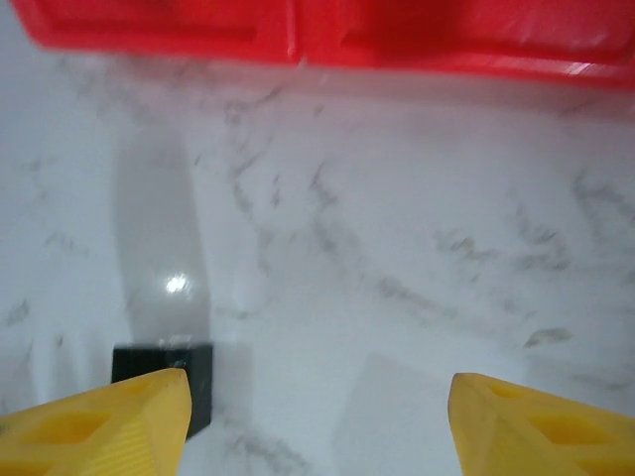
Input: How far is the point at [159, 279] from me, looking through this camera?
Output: 0.170 m.
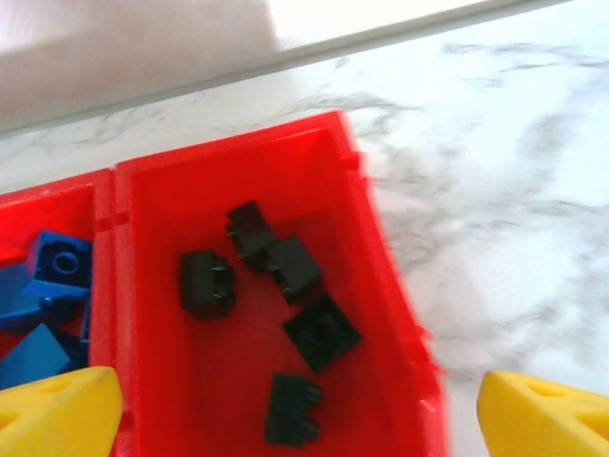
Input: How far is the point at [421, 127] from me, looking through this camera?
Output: 0.292 m.
